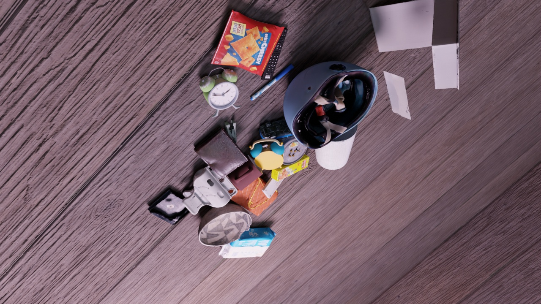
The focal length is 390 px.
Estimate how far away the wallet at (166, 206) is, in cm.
113.8
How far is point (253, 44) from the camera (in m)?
0.877
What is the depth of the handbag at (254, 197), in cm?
126.0
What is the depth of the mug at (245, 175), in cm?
113.9
